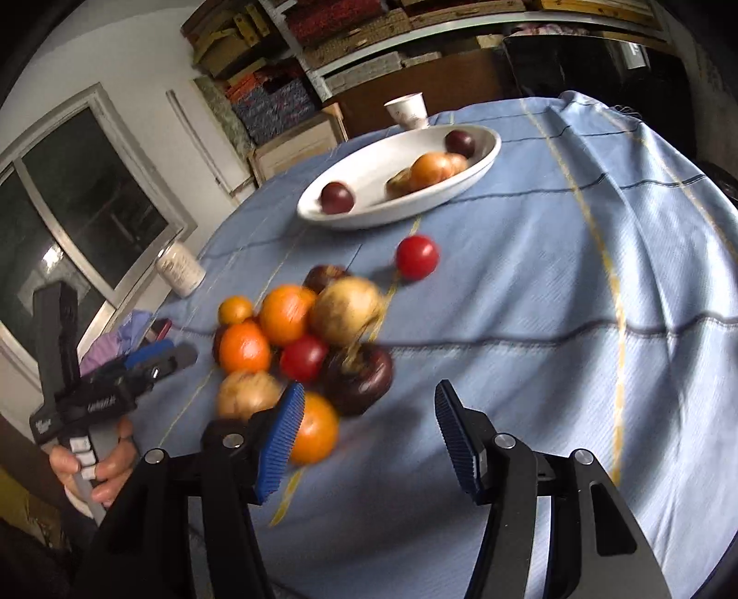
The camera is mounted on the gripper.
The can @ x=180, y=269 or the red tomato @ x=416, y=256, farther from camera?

The can.

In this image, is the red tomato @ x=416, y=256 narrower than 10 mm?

No.

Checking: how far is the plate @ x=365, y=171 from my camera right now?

387 mm.

